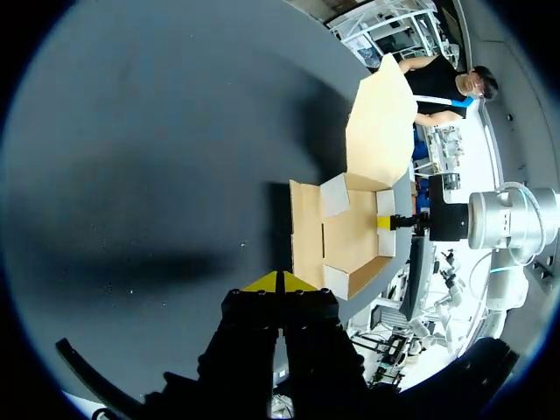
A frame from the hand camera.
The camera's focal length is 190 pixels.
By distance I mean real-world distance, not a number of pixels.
Q1. Report the point-to-point distance between the spot at x=291, y=67 and the spot at x=218, y=111.
A1. 0.147 m

Q2. Camera-to-spot at x=218, y=111 range?
A2. 0.144 m

Q3. Guess how far the spot at x=258, y=231 is from the lens.
A3. 0.167 m

Q4. Give me the depth of the spot at x=291, y=67.
A4. 0.209 m

Q5. Can you tell how far the spot at x=167, y=152 is from the camera?
A5. 0.117 m

Q6. Please tell me the depth of the spot at x=225, y=74 as seen from the camera.
A6. 0.148 m

Q7. is the camera less than 0.066 m away from the spot at x=237, y=171
A7. no

